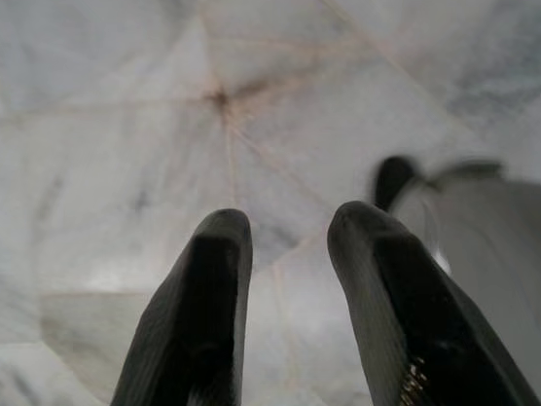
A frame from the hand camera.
Question: How far from the camera would you say the point at column 33, row 298 is? Round it. Spell it out.
Answer: seventy-three centimetres

Question: Compare the depth of the point at column 246, row 255 and the point at column 482, row 91. Which is farther?
Answer: the point at column 482, row 91

Question: What's the range from the camera to the point at column 22, row 225? Round it. Spell it out.
Answer: seventy-three centimetres

Question: What is the depth value of the point at column 194, row 122? Round it. Spell it out.
Answer: sixty-five centimetres

Question: What distance is the point at column 326, row 135 from the camera at? Round it. Spell it out.
Answer: sixty-three centimetres

Question: how far the point at column 22, row 225 from the point at column 326, row 135
Round it. Spell it out.
Answer: fifty-eight centimetres

